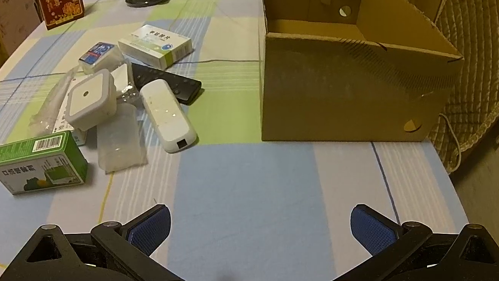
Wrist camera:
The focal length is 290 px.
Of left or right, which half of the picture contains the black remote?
Left.
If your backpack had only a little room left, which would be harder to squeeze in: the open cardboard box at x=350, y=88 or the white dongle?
The open cardboard box.
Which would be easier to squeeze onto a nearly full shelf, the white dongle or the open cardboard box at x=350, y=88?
The white dongle.
